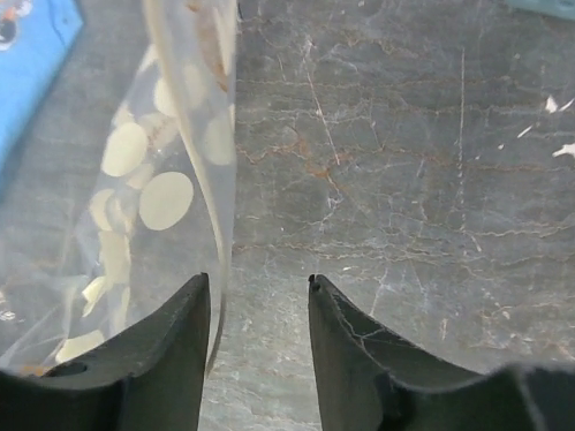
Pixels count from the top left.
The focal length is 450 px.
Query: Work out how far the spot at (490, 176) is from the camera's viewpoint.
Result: approximately 0.252m
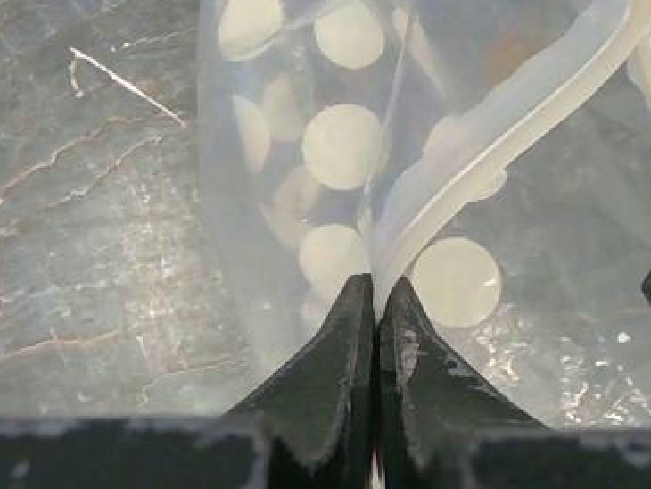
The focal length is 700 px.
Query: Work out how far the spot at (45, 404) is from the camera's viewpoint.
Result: approximately 0.388m
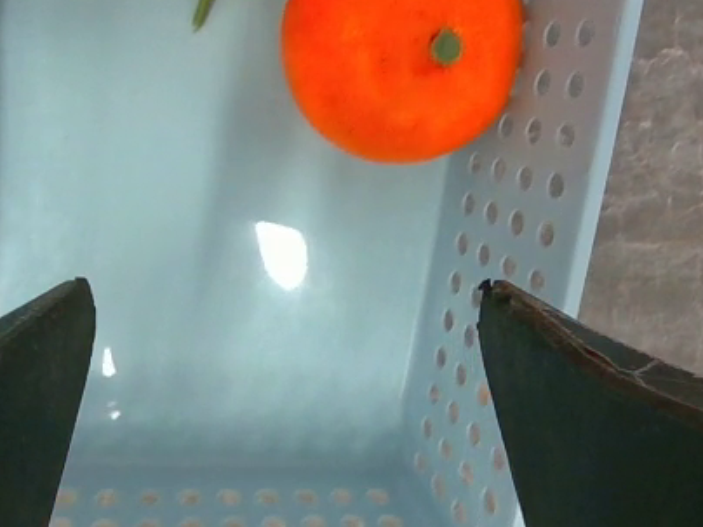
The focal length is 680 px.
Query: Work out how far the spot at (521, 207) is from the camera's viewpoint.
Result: approximately 0.225m
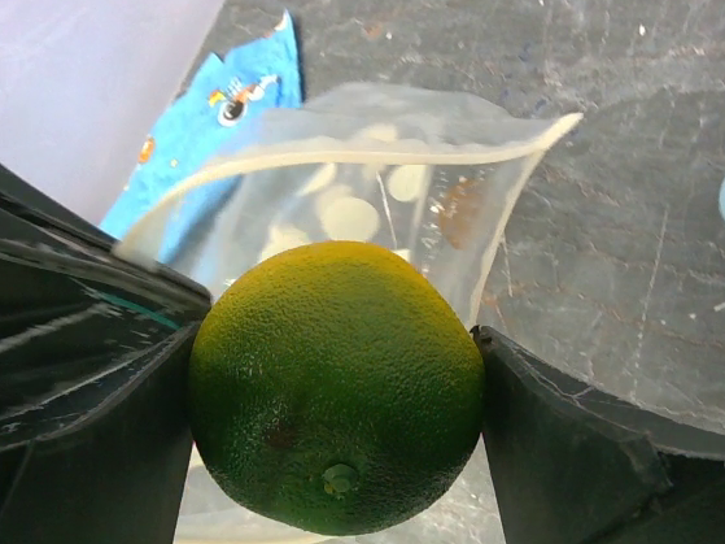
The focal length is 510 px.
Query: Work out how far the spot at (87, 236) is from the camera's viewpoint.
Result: approximately 0.131m
